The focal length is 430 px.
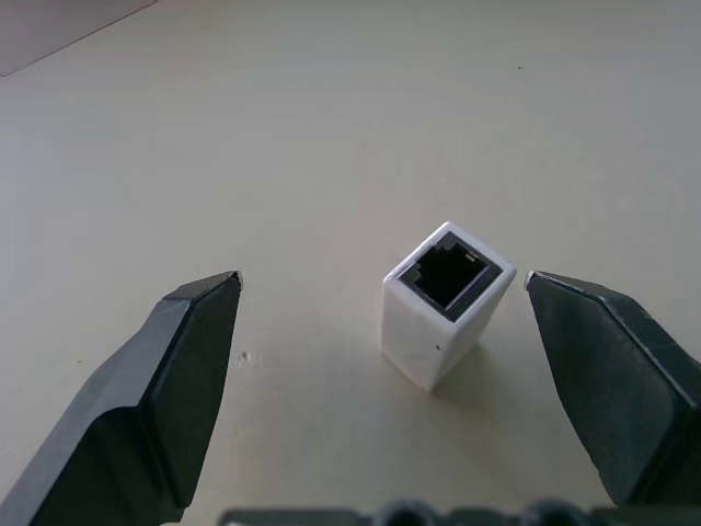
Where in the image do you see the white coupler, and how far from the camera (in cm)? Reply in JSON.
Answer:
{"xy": [444, 301], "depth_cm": 8.6}

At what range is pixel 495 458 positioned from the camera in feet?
0.308

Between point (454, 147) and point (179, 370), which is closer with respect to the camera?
point (179, 370)

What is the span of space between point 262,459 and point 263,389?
0.017 m

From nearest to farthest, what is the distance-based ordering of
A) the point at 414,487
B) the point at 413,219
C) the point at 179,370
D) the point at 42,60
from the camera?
1. the point at 179,370
2. the point at 414,487
3. the point at 413,219
4. the point at 42,60

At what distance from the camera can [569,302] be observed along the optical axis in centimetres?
8.7

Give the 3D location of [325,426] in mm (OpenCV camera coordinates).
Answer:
(-6, 38, 100)

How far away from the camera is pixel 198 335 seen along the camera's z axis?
7.5cm

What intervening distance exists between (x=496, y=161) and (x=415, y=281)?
0.076 meters

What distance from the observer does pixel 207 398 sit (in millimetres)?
78

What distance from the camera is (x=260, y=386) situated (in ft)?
0.345

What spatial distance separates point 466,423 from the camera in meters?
0.100

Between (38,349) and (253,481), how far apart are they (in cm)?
7.1

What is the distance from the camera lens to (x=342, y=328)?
0.114 m

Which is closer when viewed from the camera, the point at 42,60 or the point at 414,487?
the point at 414,487

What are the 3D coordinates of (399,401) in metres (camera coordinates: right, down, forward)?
(0.012, 0.033, 0.103)

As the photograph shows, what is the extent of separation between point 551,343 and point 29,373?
129 mm

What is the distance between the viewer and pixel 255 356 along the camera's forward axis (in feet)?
0.360
